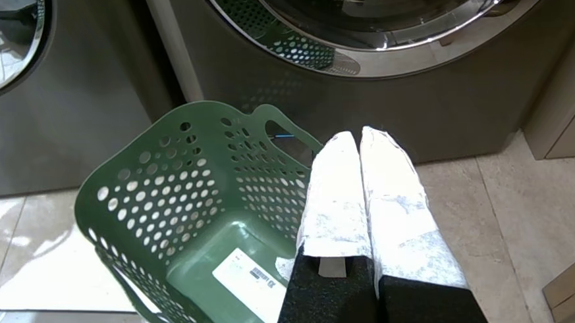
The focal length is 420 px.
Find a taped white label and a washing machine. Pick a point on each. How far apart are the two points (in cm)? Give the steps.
Taped white label: pixel (255, 288), depth ~ 77.3 cm
Washing machine: pixel (390, 26), depth ~ 61.4 cm
Difference in the image plane ~ 48.3 cm
Depth difference = 77.3 - 61.4 = 15.9 cm
Total distance = sqrt(difference in the image plane**2 + depth difference**2) = sqrt(48.3**2 + 15.9**2) = 50.8 cm
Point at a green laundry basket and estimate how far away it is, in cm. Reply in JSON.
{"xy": [191, 202], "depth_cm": 75.3}
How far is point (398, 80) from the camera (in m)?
0.697
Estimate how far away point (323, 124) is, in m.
0.782
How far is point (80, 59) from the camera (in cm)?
63.1
